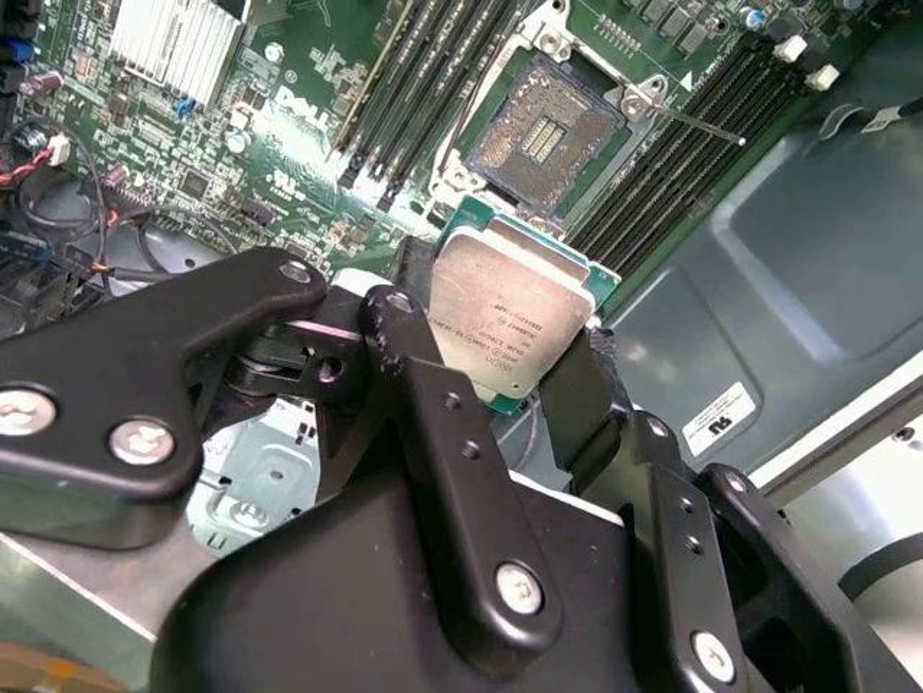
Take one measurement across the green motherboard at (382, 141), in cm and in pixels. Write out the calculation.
Actual size ≈ 32.6 cm
Edges: (87, 141), (772, 141)
Size in pixels = 772 - 87 = 685 px
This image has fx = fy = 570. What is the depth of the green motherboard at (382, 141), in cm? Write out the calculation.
Distance from the camera = focal length * actual size / size in pixels = 570 * 32.6 / 685 = 27.1 cm
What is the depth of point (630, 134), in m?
0.262
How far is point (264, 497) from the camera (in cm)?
29.2
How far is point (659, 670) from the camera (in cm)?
6.6
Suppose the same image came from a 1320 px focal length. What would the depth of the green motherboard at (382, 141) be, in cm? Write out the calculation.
Distance from the camera = focal length * actual size / size in pixels = 1320 * 32.6 / 685 = 62.8 cm
